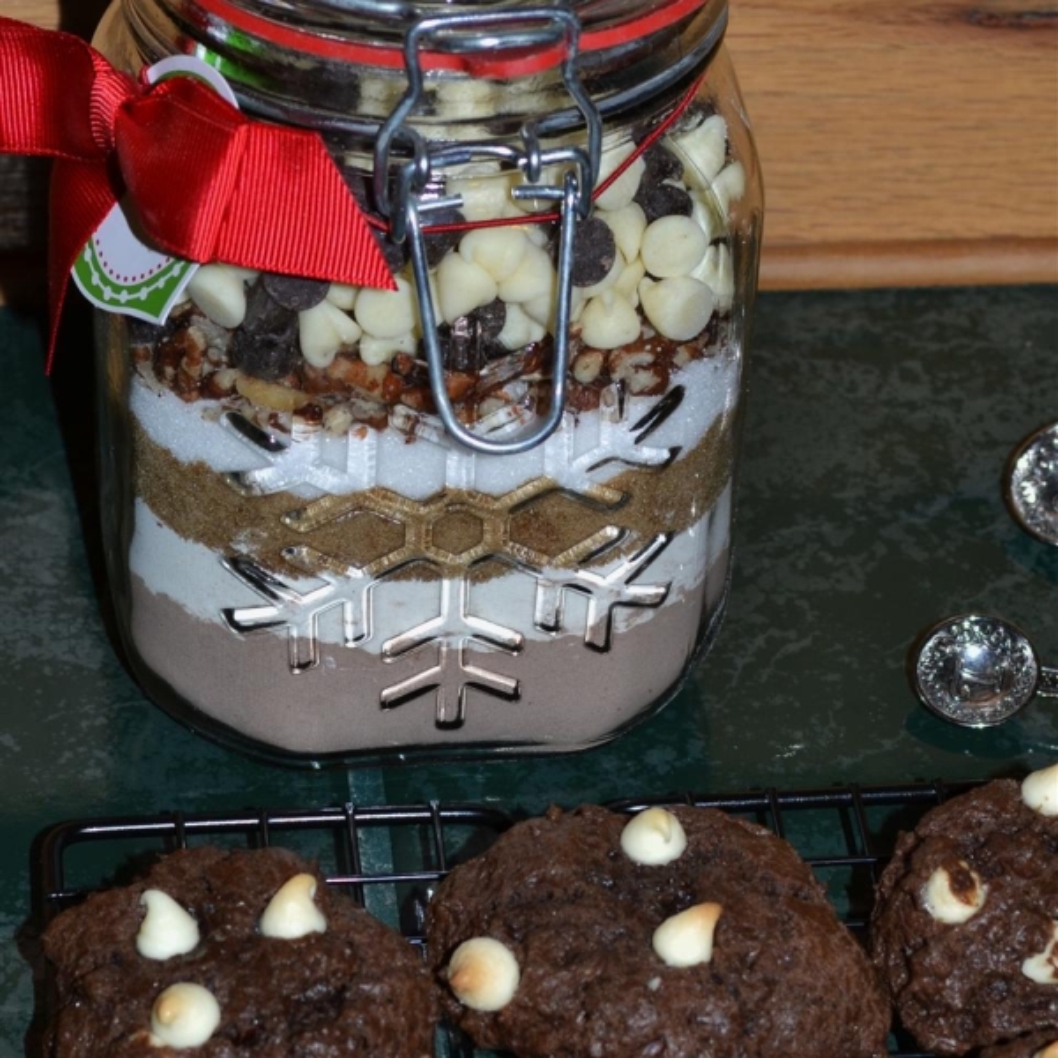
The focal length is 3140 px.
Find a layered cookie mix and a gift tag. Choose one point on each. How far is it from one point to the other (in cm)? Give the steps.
Layered cookie mix: at (420, 521), depth ≈ 53.7 cm
Gift tag: at (119, 238), depth ≈ 52.5 cm
Gap in the image plane ≈ 6.9 cm
Depth gap = 53.7 - 52.5 = 1.2 cm
Total distance = √(gap in the image plane² + depth gap²) = √(6.9² + 1.2²) = 7.0 cm
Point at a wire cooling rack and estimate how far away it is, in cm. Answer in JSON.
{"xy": [455, 833], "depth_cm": 57.1}
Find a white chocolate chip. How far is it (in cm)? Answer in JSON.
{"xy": [484, 974], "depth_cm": 49.0}
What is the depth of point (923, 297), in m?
0.71
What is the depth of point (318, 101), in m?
0.50
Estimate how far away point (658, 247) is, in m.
0.52
